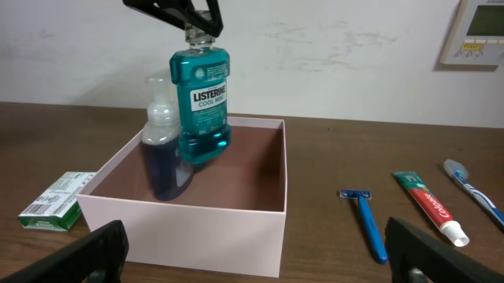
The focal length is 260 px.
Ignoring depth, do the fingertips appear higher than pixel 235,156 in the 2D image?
no
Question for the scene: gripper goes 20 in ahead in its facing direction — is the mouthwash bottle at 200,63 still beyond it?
no
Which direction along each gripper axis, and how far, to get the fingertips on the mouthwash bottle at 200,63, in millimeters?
left by 53 mm, up by 34 mm, forward by 202 mm
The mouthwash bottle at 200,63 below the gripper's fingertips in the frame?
no
